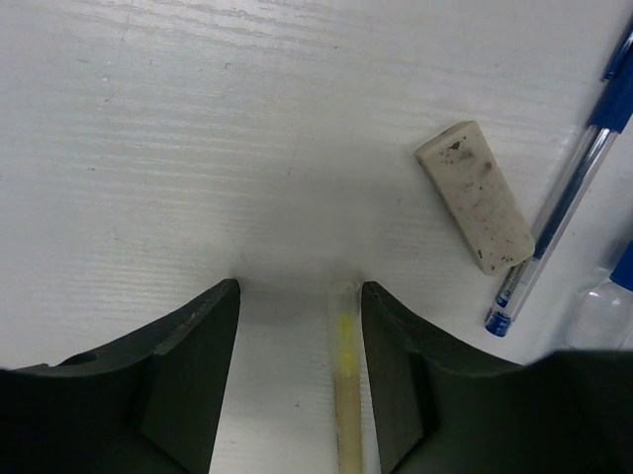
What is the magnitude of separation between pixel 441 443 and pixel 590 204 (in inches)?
5.01

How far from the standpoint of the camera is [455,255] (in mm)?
149

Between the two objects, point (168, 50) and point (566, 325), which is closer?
point (168, 50)

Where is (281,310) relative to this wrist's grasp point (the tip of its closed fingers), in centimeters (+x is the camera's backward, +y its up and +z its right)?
(-0.4, -1.0, -0.7)

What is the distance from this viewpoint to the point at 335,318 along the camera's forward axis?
15.6 centimetres

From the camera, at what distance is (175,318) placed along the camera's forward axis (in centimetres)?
10.1

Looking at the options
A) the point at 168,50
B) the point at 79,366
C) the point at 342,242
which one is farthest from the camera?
the point at 342,242

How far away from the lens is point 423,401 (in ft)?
0.213

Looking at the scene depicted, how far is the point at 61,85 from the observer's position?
0.124m

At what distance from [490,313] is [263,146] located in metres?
0.112

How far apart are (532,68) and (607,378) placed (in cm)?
12.8

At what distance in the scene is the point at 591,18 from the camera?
0.124 metres

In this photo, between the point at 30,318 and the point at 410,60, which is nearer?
the point at 410,60

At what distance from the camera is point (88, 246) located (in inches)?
5.59

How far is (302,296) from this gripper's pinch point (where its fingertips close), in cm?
0.5

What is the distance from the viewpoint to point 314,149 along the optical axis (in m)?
0.134

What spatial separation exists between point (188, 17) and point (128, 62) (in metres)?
0.024

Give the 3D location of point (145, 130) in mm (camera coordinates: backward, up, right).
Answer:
(-130, 38, -56)

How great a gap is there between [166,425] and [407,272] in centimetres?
10.2

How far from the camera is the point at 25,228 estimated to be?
0.139 metres

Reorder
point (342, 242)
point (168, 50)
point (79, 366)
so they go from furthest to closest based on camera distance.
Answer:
point (342, 242) > point (168, 50) > point (79, 366)

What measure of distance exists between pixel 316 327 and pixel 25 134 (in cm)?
12.4

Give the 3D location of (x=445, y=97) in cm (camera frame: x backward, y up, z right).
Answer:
(-13.0, 4.9, 4.5)

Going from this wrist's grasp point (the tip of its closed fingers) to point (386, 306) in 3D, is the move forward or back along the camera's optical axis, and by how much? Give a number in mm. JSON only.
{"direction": "back", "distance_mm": 38}

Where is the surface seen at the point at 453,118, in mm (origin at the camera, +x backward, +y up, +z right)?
(-132, 43, 48)

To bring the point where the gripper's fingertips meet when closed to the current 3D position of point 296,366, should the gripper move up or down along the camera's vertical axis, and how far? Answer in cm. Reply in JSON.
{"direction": "down", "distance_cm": 3.5}

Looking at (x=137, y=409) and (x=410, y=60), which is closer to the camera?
(x=137, y=409)
